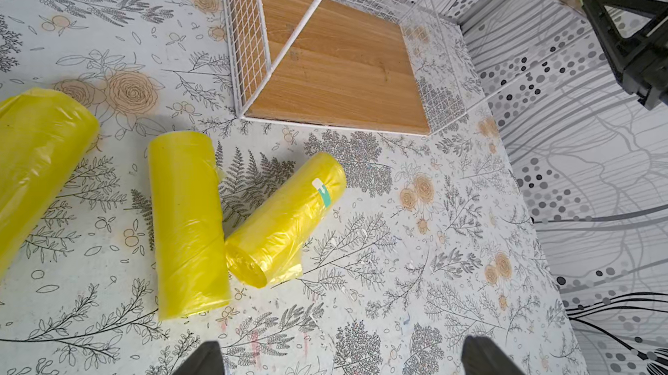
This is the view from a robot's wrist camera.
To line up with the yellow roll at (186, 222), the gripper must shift left.
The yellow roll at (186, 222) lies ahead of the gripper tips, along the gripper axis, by 14.4 cm.
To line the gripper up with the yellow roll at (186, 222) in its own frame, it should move 11.4 cm left and 6.4 cm down.
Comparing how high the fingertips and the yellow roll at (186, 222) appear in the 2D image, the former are lower.
